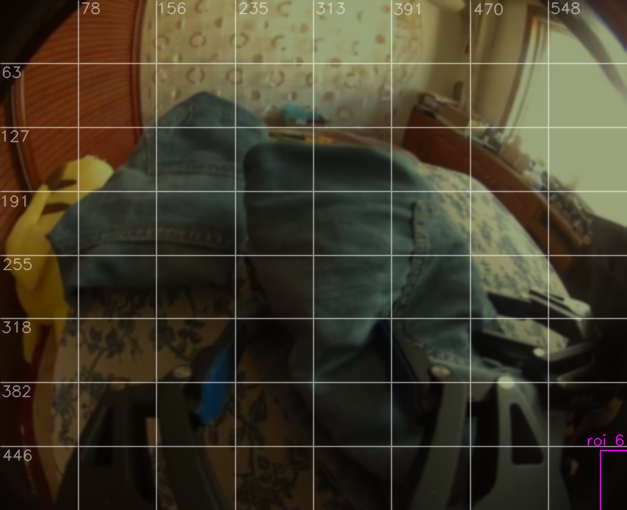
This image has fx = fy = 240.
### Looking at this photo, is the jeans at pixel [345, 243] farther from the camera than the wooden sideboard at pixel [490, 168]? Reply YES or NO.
NO

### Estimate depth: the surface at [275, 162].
~5.0 in

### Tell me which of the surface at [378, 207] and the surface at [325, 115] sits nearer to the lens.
the surface at [378, 207]

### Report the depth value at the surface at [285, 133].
~45.1 in

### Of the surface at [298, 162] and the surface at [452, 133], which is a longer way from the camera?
the surface at [452, 133]

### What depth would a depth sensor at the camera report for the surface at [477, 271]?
~5.4 in

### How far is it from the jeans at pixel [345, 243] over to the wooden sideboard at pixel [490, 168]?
~65.3 in

